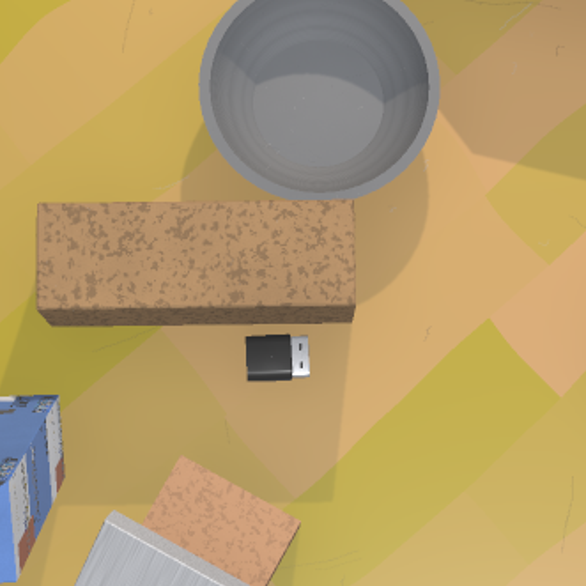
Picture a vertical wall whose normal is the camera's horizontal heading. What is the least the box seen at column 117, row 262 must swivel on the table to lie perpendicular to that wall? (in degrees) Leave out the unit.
88
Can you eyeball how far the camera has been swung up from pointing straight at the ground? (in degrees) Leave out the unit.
11
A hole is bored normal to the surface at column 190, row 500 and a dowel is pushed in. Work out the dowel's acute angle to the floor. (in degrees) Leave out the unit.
90
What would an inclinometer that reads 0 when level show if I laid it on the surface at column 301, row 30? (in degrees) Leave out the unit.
42
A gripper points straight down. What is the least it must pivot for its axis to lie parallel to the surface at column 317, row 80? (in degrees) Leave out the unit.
90
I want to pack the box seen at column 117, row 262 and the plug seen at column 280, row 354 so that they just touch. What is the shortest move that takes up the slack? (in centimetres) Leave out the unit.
0.5
